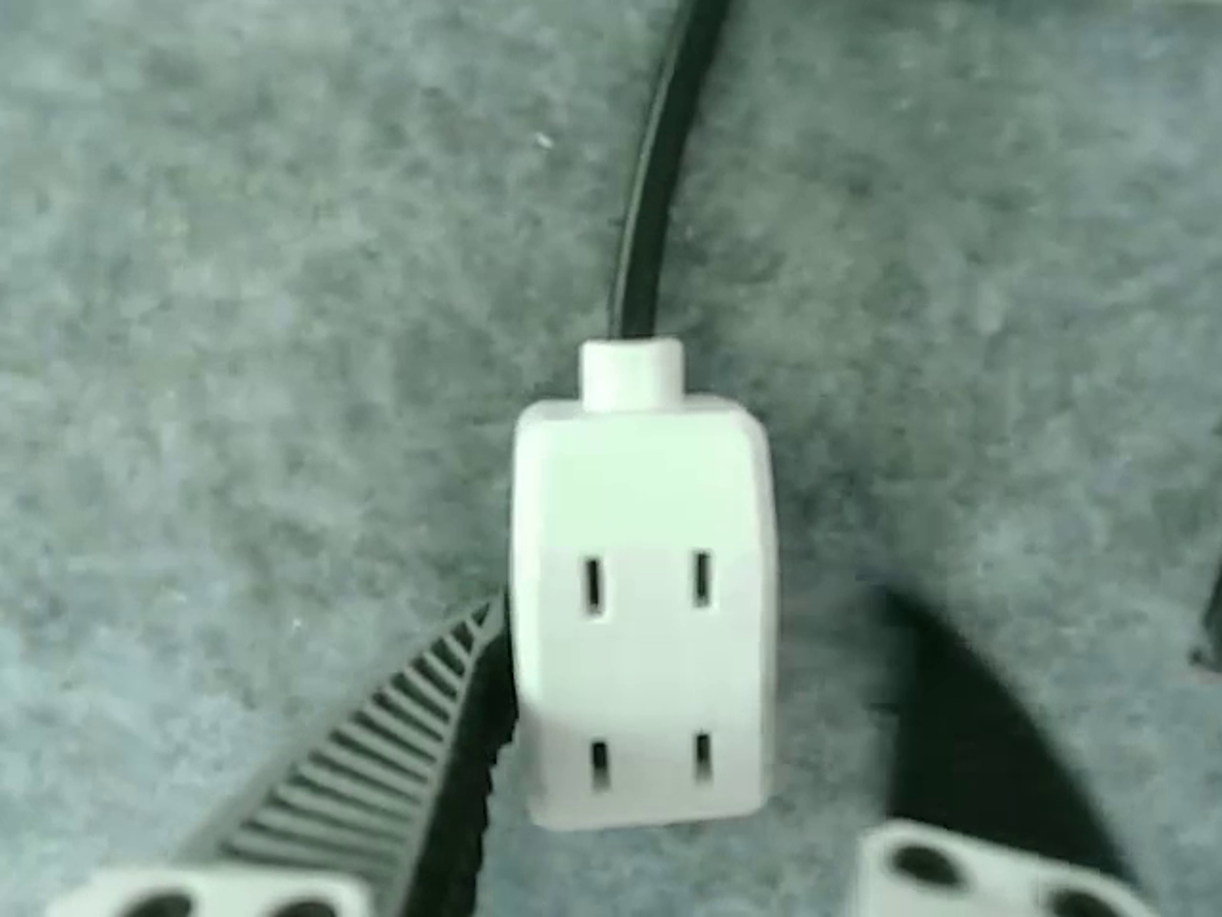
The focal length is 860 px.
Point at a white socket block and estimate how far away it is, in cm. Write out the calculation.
Location: (642, 577)
Endpoints: (644, 341), (644, 824)
Size in pixels = 824 − 341 = 483 px
Real size ≈ 5.5 cm
Depth = focal length × real size ÷ size in pixels = 860 × 5.5 ÷ 483 = 9.8 cm
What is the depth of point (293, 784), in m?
0.086
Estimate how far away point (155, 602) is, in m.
0.118
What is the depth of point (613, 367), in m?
0.096
